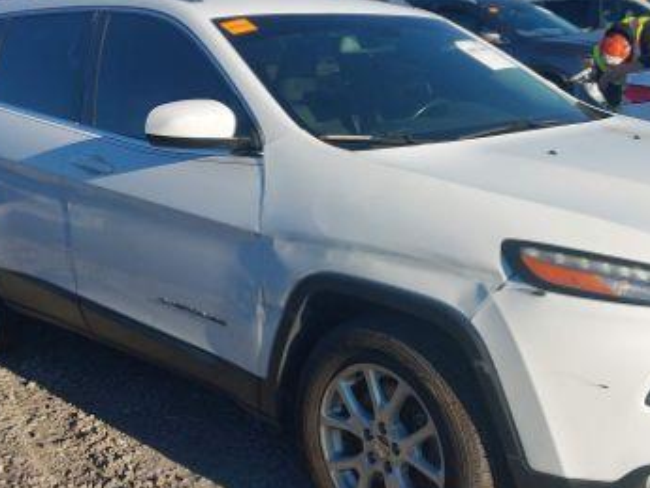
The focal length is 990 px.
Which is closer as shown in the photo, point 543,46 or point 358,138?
point 358,138

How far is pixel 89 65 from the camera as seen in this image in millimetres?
4080

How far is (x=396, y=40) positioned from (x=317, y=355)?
1532 millimetres

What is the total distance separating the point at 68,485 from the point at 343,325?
4.65ft

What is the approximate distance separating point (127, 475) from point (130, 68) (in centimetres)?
156

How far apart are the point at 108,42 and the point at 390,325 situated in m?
1.90

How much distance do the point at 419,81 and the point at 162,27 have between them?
99cm

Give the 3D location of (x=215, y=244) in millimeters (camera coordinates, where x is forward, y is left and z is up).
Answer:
(3334, 362, 0)

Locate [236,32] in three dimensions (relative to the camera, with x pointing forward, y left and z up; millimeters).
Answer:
(3616, 317, 764)

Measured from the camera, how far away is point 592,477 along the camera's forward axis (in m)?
2.47

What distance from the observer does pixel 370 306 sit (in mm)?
2931

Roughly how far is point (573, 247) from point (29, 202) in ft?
8.41

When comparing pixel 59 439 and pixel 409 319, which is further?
pixel 59 439

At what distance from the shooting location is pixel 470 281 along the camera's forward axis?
103 inches

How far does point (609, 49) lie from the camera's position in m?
8.95

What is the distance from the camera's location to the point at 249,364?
3.28 metres

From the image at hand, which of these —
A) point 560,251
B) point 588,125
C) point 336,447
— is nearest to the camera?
point 560,251

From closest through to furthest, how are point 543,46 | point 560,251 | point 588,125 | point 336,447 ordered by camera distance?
point 560,251 < point 336,447 < point 588,125 < point 543,46

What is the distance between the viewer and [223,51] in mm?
3508

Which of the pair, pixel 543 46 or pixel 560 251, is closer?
pixel 560 251

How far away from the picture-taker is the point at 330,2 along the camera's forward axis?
4.20 metres

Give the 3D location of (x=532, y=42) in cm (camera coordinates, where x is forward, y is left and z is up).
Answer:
(1238, -263, 256)

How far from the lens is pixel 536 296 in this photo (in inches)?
98.4
